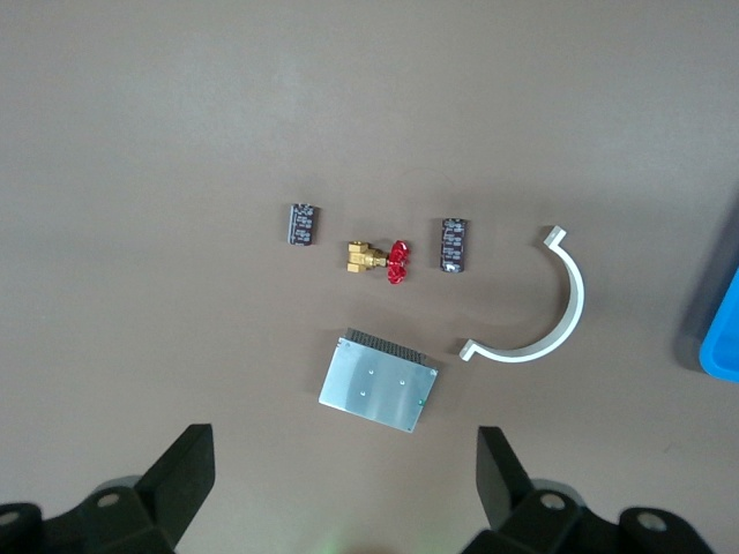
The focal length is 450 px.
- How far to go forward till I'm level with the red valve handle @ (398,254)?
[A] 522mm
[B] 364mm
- B
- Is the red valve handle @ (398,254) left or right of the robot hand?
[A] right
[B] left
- A
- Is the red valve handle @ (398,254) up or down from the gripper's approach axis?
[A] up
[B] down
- A
